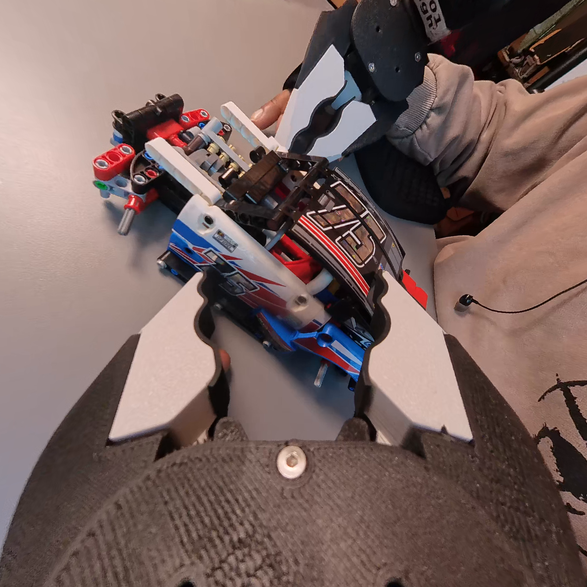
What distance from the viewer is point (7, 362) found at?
10.2cm

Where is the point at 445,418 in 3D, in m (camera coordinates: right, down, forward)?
(0.038, 0.031, 0.062)

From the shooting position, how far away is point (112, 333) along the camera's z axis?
4.87 inches

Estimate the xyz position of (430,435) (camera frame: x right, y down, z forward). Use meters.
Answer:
(0.033, 0.034, 0.059)

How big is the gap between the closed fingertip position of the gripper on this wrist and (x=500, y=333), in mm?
265

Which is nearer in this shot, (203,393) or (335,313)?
(203,393)

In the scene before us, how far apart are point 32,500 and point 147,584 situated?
31mm

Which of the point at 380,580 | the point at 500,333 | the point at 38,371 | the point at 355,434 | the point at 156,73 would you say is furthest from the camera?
the point at 500,333

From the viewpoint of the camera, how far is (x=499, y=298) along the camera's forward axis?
10.88 inches

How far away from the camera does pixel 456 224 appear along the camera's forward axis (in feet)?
1.634

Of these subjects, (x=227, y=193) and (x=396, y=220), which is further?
(x=396, y=220)

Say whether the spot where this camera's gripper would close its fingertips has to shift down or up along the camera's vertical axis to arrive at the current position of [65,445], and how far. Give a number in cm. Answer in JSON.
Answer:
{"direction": "down", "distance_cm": 4.9}

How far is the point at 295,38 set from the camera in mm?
327

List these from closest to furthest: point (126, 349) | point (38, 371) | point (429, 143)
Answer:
1. point (126, 349)
2. point (38, 371)
3. point (429, 143)

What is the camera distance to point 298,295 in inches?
5.07

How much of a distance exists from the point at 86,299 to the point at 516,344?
0.369m

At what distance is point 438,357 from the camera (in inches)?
3.11

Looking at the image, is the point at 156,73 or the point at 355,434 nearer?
the point at 355,434

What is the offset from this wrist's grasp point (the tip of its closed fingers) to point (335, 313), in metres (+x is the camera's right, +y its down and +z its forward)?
(0.023, 0.025, -0.020)

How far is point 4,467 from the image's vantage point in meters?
0.093

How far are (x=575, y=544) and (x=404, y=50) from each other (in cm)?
28.3

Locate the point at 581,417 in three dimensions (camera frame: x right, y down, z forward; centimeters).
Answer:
(24.3, 10.4, 20.8)

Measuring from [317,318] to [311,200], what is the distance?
0.209 ft

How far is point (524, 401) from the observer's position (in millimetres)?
244

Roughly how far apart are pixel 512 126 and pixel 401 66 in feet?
0.783

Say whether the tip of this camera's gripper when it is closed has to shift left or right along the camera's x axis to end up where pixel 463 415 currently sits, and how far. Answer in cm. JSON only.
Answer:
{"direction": "right", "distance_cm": 4.3}

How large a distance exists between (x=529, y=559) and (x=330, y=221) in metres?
0.125
